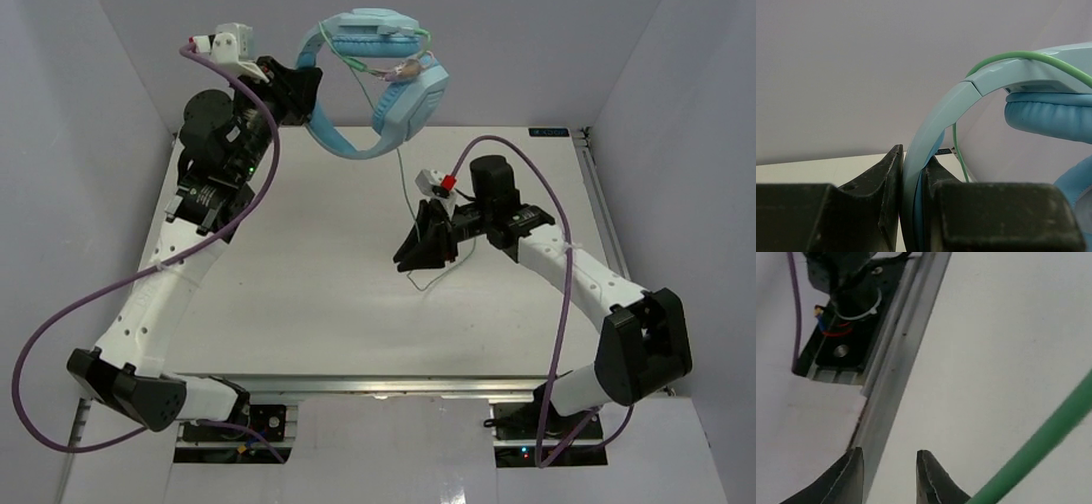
Input: For the spot at (829, 318) and the spot at (889, 477), whose distance to the camera is larger?
Output: The spot at (829, 318).
Input: If you stretched a string from the spot at (829, 318) straight to the spot at (958, 472), how long would it be? In millimeters, please.
Output: 292 mm.
Input: Can you tell if the spot at (1005, 443) is closer to the camera than the spot at (942, 304)? True or false?
Output: True.
Input: What's the z-distance of the spot at (930, 383) from the camera? In millimeters, please.
Output: 475 mm.
Input: Determine whether the spot at (958, 472) is located at a distance greater than 800 mm from the camera. True or false?
Output: False.
Input: Tell me the distance between the camera and the spot at (1034, 312). In millimeters, please.
Output: 504 mm.
Input: Find the distance between the spot at (1034, 312) and the spot at (1005, 443). In millimeters, please.
Output: 177 mm.
Input: If I drew a straight line from the spot at (889, 477) to the spot at (930, 383), how long would it be? In millimeters, please.
Output: 119 mm.
